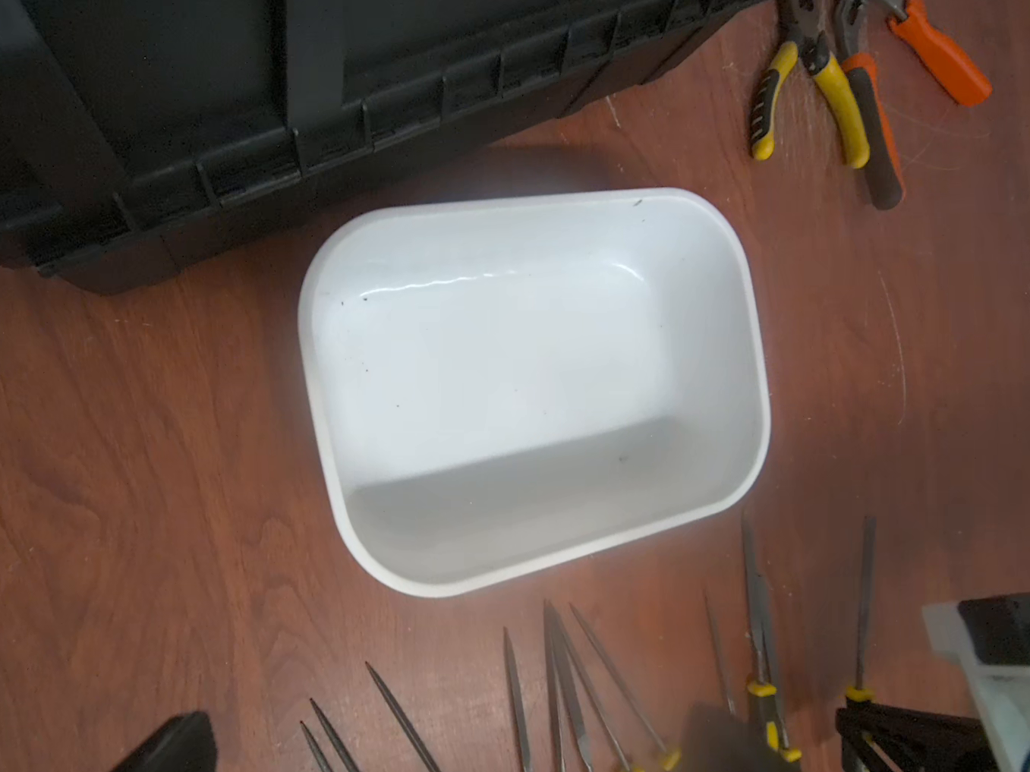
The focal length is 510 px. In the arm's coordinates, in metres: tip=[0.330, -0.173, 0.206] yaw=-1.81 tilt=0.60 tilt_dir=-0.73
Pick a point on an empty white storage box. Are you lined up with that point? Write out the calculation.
Empty white storage box: at (524, 553)
Spot straight below the gripper: (345, 553)
Error right in the image ≈ 0.080 m
Error up in the image ≈ 0.004 m
Image right, in the arm's axes = (cos(yaw), sin(yaw)) = (cos(-1.81), sin(-1.81)) = (-0.237, -0.972)
Image up, in the arm's axes = (-sin(yaw), cos(yaw)) = (0.972, -0.237)
Move = error right * image right + error up * image up = 0.080 * (-0.237, -0.972) + 0.004 * (0.972, -0.237) = (-0.015, -0.079) m
Target = tip + move = (0.330, -0.173) + (-0.015, -0.079) = (0.315, -0.252) m
Length of the move = sqrt((-0.015)^2 + (-0.079)^2) = 0.080 m
Lined up (within 0.02 m)? 0.080 >= 0.02, so no
